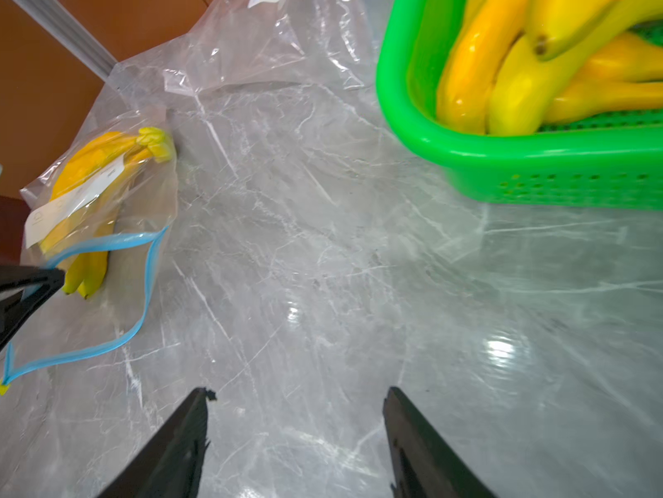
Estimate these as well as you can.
Q1. Can you tell me whether the green basket at (618, 159) or the white label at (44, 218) is closer to the gripper's fingertips?
A1. green basket

Q2. Someone wants to drag the banana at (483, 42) to the white label. Do they drag it right or left in the picture?
A2. left

Q3. The white label is the goal: which vertical direction on screen gets the banana there?
A3. down

Q4. Is the banana positioned nearer to the camera than the green basket at (618, 159), or farther away from it? Answer with closer or farther.
A4. farther

